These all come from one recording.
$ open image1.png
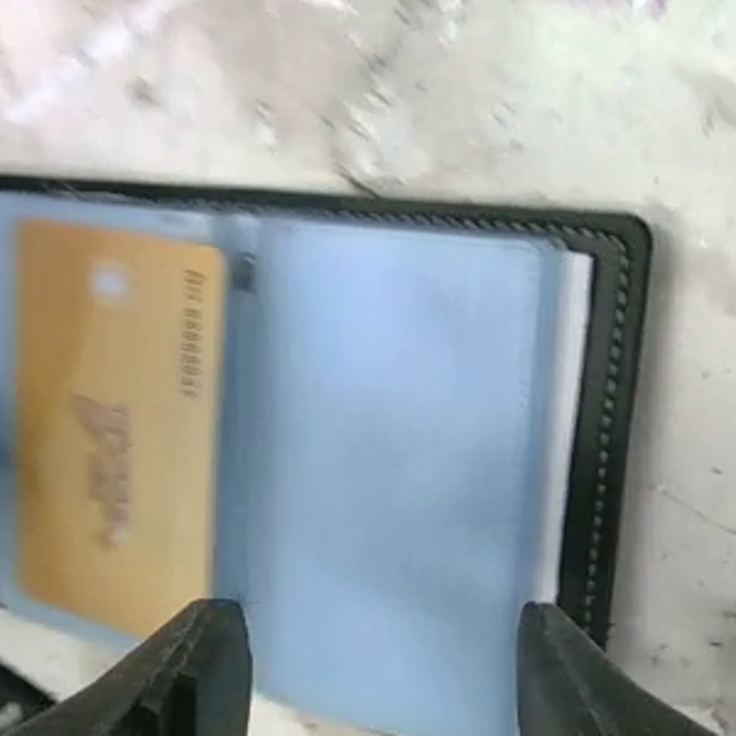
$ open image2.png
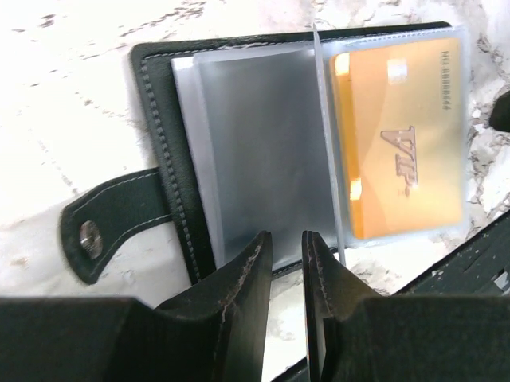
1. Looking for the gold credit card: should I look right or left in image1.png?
left
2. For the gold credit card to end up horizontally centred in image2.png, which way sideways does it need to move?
left
